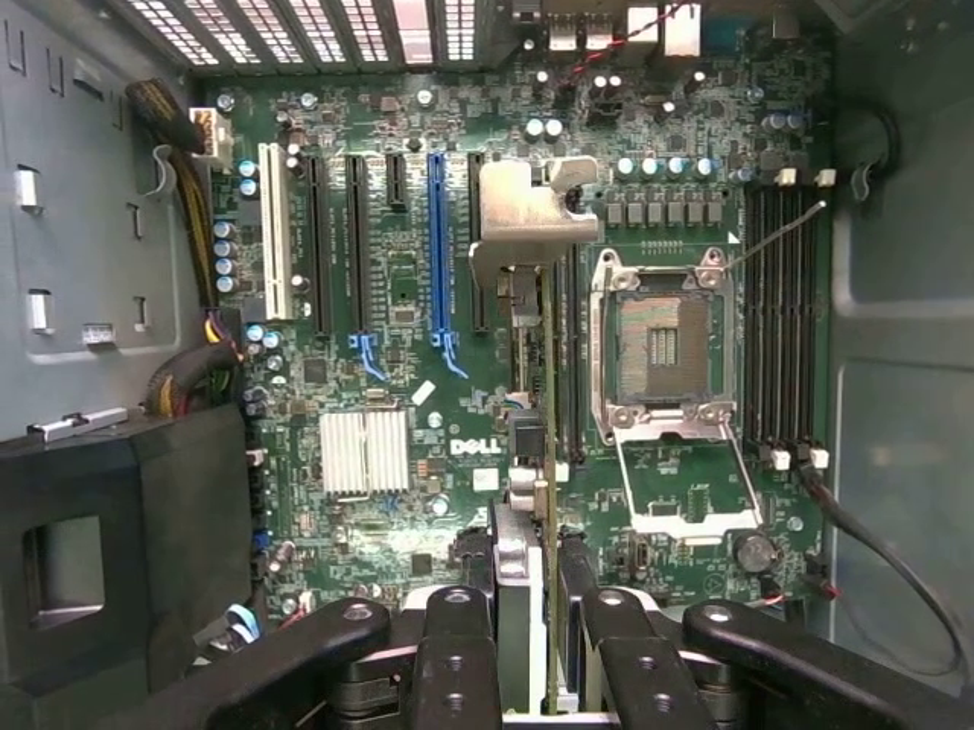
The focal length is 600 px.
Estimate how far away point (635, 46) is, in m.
0.284
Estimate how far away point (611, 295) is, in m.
0.311
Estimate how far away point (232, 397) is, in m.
0.288
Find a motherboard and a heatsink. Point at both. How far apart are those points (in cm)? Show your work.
Motherboard: at (401, 364), depth ≈ 31.2 cm
Heatsink: at (362, 441), depth ≈ 30.8 cm
Gap in the image plane ≈ 4.4 cm
Depth gap = 31.2 − 30.8 = 0.4 cm
Distance = √(gap in the image plane² + depth gap²) = √(4.4² + 0.4²) = 4.4 cm
